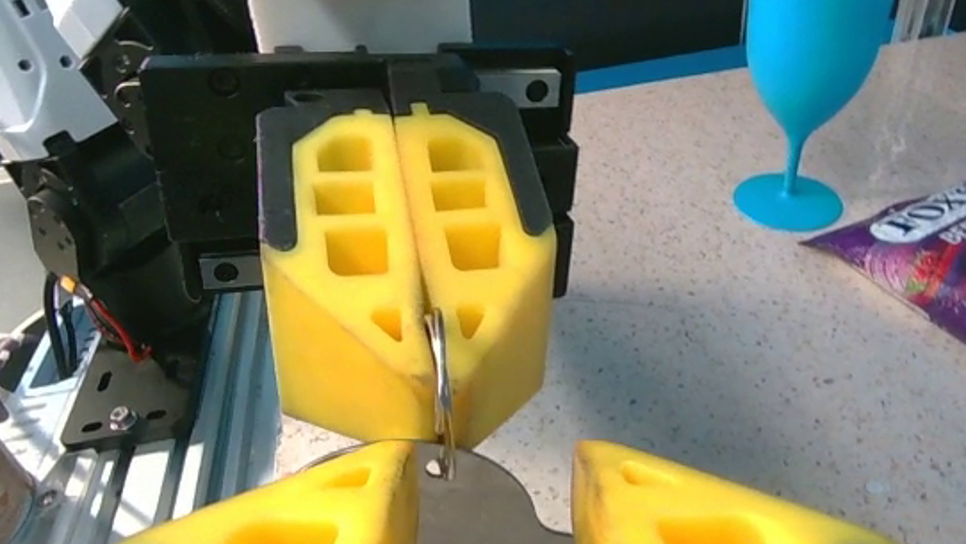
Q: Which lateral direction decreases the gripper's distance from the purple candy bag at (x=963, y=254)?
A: right
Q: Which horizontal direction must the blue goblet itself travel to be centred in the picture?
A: left
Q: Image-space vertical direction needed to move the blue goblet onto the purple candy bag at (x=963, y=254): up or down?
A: down
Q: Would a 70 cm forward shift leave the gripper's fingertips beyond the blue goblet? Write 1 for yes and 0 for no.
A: 1
